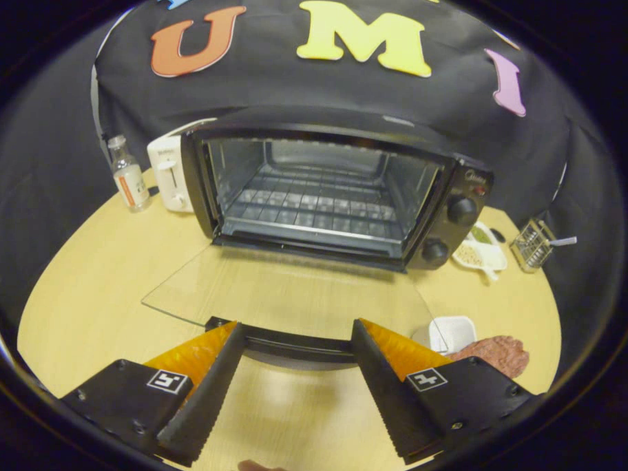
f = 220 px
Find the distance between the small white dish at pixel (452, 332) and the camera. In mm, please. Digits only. 210
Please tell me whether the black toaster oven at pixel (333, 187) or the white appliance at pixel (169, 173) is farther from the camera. black toaster oven
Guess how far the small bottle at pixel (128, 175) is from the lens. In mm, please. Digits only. 307
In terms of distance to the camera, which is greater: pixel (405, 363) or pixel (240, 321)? pixel (240, 321)
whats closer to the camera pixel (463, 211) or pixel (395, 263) pixel (463, 211)
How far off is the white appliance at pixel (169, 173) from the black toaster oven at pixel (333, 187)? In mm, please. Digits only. 295
